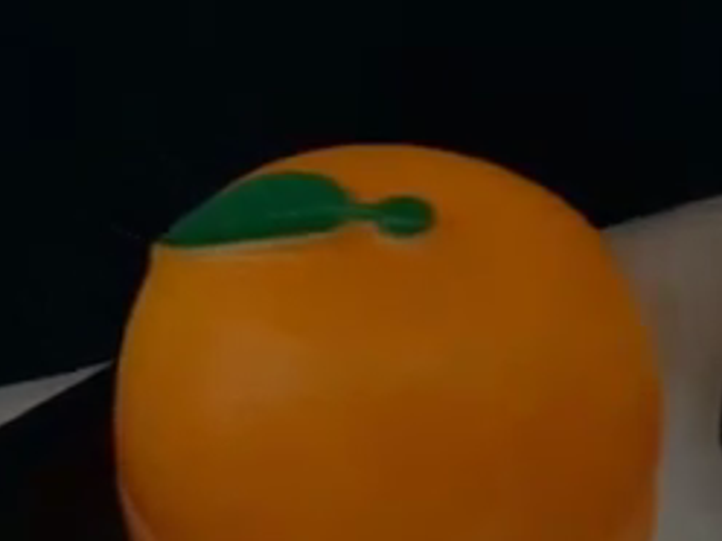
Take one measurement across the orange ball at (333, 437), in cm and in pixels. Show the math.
Actual span: about 5.0 cm
Edges: (117, 437), (659, 437)
Span in pixels = 659 - 117 = 542 px
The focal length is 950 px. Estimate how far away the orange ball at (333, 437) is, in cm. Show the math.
Distance from the camera = focal length * actual span / span in pixels = 950 * 5.0 / 542 = 8.8 cm
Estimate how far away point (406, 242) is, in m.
0.084
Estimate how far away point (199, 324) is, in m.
0.084
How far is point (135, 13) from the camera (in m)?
0.112
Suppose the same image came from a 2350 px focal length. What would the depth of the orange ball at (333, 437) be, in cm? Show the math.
Distance from the camera = focal length * actual span / span in pixels = 2350 * 5.0 / 542 = 21.7 cm
